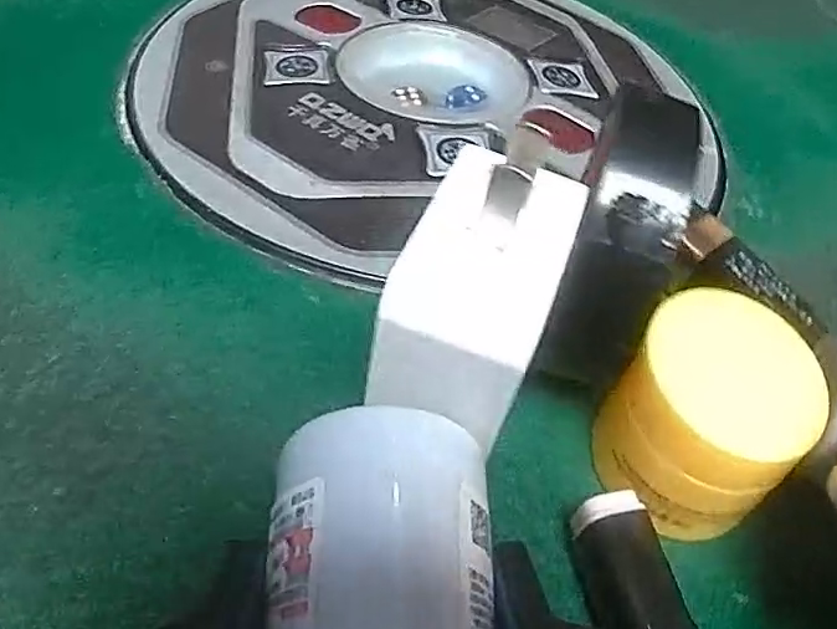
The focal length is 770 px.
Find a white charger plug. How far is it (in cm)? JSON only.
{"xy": [473, 300], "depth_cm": 10.9}
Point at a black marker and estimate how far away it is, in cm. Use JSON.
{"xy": [627, 576], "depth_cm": 12.5}
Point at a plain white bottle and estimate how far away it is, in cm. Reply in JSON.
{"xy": [379, 613], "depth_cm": 9.5}
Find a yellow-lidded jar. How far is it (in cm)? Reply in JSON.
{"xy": [729, 388], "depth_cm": 12.7}
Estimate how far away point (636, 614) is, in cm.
12.0
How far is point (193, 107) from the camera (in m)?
0.21
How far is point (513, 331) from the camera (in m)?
0.11
